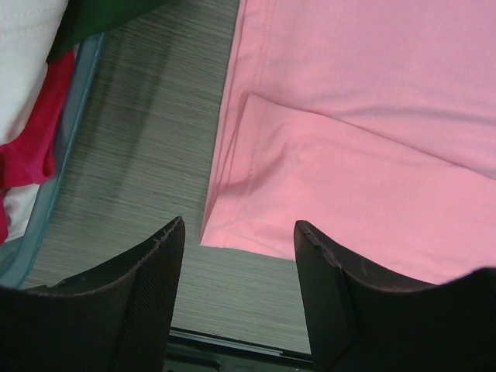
Query: how far ahead of the gripper tips is the spot at (23, 54) along its axis
(in metres) Tell me briefly.
Result: 0.063 meters from the fingertips.
Query: Which way, and how far, should the hand shift sideways to be centered on the red cloth at (31, 139)? (in metres) Tell me briefly.
Result: From here, 0.133 meters to the left.
Query: How far does the hand have to reach forward to get level with the red cloth at (31, 139)? (in metres) Tell me briefly.
Result: 0.063 meters.
Query: left or right for the spot at (23, 54)
Tell me briefly.
Result: Left, I think.
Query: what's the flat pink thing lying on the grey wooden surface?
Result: it's a piece of pink cloth with one part folded over.
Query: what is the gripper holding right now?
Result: the gripper isn't holding anything, its fingers are open and there's nothing gripped between them.
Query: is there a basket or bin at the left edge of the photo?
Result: yes, part of a blue-grey bin shows at the left edge.
